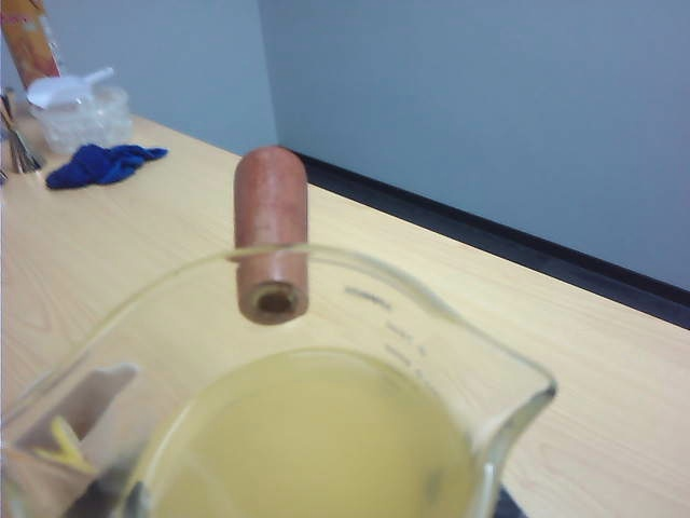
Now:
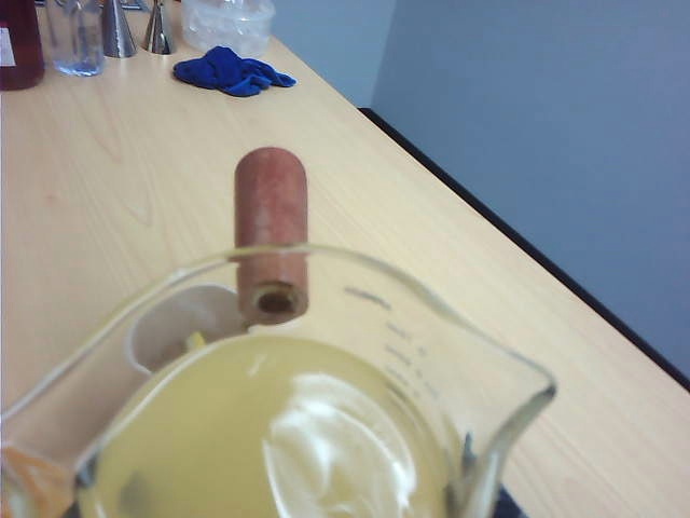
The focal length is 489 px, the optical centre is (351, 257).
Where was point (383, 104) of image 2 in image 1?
[288, 139]
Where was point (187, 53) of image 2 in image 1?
[56, 162]
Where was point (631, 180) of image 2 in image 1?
[523, 125]
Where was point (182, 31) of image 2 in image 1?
[48, 144]
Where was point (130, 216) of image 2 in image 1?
[29, 328]
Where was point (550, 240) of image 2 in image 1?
[479, 204]
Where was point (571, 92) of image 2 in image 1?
[442, 68]
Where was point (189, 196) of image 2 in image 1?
[83, 290]
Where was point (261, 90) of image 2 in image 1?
[135, 169]
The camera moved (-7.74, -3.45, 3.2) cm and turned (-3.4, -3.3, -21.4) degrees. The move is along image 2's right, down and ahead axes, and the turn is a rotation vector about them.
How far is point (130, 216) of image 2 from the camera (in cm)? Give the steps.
Same point in image 1: (29, 328)
Lens distortion: small
Corrected for the turn = (29, 328) rotated by (3.4, 3.3, 21.4) degrees = (69, 185)
Disparity in x = 69 − 130 = -61 px
Pixels from centre = 69 − 351 = -282 px
Depth = (focal length × move right − pixels from centre × move ahead) / disparity = (489 × (-7.74) − (-282) × 3.2) / (-61) = (-3784.86 − (-902.4)) / (-61) = -2882.46 / (-61) = 47.3 cm
